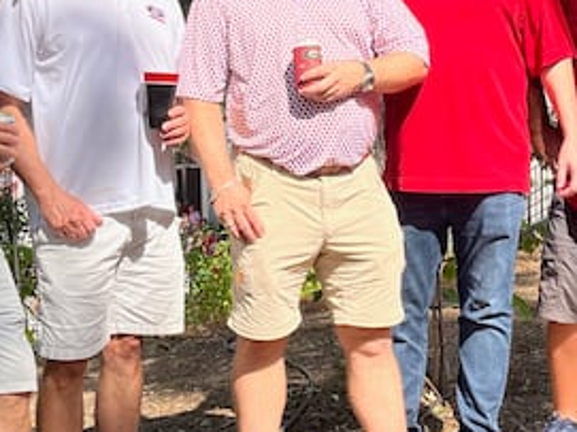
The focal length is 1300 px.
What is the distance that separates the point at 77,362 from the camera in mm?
4078

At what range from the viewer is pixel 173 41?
4.16 metres

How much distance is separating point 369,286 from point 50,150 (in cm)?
105

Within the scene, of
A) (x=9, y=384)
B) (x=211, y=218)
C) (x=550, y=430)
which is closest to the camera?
(x=9, y=384)

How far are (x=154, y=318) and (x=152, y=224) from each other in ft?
0.98

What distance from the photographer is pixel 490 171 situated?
420 cm

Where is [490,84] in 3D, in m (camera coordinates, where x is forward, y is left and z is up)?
(4.18, -0.66, 0.43)

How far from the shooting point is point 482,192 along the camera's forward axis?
13.9ft

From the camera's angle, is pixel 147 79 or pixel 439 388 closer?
pixel 147 79

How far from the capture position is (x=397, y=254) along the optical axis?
160 inches

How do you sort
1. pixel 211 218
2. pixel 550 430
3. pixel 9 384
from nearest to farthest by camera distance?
1. pixel 9 384
2. pixel 550 430
3. pixel 211 218

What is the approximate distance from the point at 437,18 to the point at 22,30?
1311 mm

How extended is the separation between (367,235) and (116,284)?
2.69 feet

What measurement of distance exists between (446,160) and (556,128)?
0.69m

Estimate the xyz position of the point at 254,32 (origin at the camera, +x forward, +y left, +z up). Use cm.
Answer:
(384, 10, 54)

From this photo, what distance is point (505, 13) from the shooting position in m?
4.20

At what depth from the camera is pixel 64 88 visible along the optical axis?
3.96m

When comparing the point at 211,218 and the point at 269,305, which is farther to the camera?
the point at 211,218

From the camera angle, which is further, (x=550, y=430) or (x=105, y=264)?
(x=550, y=430)

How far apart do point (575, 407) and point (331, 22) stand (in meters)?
1.90

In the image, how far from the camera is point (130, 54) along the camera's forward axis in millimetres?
4047

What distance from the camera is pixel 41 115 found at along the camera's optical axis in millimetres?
3975

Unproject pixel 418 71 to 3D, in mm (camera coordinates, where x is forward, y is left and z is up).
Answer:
(3902, -393, 438)
